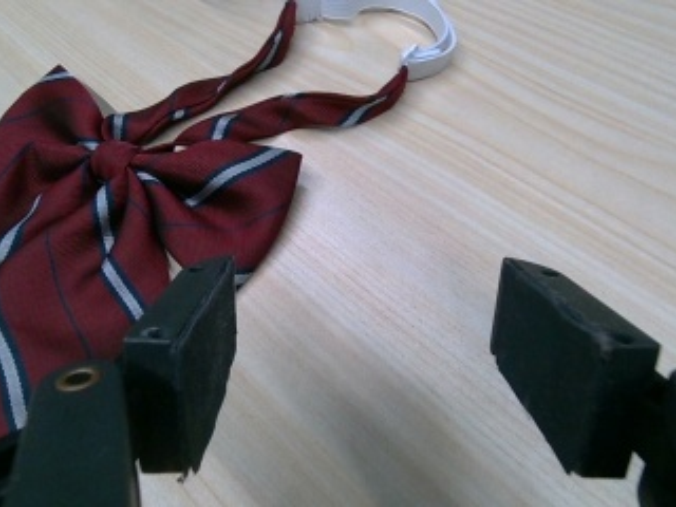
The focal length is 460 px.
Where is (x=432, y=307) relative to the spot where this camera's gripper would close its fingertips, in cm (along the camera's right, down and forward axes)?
(2.5, 1.0, 3.3)

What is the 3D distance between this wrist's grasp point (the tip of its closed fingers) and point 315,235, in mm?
50

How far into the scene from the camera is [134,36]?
0.701ft

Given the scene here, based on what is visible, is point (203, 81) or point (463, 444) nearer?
point (463, 444)

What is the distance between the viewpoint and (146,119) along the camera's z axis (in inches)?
6.98

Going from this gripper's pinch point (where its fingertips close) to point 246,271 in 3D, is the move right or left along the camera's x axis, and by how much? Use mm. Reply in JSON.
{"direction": "left", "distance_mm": 35}

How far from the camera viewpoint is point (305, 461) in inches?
4.88

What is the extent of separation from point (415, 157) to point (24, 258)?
0.14 m

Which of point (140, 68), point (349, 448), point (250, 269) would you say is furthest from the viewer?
point (140, 68)

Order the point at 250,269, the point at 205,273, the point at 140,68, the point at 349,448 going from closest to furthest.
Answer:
the point at 205,273
the point at 349,448
the point at 250,269
the point at 140,68

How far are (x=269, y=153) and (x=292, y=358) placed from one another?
7.0cm

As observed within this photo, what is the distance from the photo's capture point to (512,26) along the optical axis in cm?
21.4

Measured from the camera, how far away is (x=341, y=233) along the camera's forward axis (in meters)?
0.16

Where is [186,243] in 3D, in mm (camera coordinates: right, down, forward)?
(-50, -3, 150)

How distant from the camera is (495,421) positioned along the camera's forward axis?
0.13 metres

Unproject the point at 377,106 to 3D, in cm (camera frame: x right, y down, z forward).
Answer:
(1.5, -5.8, 18.3)

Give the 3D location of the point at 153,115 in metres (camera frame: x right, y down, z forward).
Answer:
(-0.073, -0.055, 0.179)

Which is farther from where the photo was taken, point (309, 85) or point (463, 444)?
point (309, 85)

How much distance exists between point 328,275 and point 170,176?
65 mm

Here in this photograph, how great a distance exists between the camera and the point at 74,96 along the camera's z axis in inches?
6.99

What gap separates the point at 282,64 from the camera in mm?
202

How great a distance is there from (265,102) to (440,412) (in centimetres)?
12.8

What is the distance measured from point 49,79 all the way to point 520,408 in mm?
212

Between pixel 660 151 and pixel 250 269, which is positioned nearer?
pixel 250 269

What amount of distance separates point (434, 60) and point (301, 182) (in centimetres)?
8.1

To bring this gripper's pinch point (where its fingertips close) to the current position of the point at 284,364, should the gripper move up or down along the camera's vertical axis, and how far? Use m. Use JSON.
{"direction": "down", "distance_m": 0.027}

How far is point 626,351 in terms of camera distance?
0.07m
